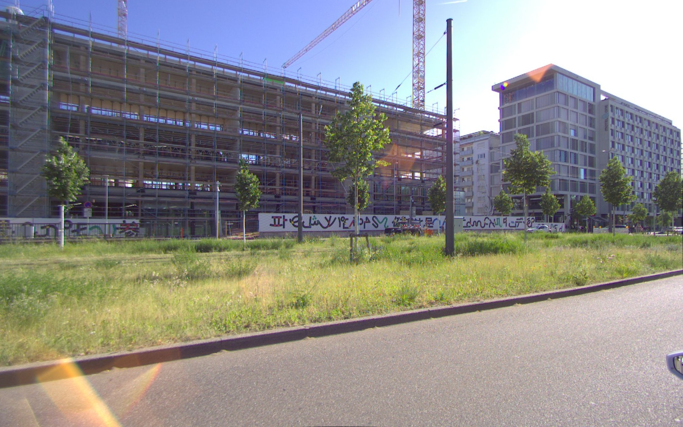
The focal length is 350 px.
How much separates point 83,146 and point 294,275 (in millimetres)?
39585

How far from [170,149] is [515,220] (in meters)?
53.4

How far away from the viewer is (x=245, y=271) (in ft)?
28.8

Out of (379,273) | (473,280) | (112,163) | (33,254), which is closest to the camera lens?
(473,280)

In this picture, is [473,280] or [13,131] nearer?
[473,280]

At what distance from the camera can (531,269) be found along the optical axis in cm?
890

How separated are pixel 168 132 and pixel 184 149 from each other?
5668mm

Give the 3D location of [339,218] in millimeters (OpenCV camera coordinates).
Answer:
(-633, 288, 44933)

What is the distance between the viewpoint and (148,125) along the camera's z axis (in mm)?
39893

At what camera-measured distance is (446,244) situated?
14495mm

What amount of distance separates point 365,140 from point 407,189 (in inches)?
1964

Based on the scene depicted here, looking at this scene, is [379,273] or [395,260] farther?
[395,260]

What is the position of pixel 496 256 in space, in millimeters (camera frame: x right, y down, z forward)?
(5273, 1360, 12148)

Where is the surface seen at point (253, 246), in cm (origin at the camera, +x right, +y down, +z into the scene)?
(-524, 170, 2025)

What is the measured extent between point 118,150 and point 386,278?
133 ft

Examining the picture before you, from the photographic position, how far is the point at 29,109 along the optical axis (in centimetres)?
3221

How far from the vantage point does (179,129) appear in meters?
41.5

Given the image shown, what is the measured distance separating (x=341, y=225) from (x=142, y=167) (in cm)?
2590

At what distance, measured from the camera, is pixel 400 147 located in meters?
69.1

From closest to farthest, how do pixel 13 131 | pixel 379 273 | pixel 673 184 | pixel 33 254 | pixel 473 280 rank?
pixel 473 280, pixel 379 273, pixel 33 254, pixel 673 184, pixel 13 131

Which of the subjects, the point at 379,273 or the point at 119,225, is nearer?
the point at 379,273

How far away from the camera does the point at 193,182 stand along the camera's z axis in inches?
1841

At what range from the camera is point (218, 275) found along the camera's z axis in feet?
27.1
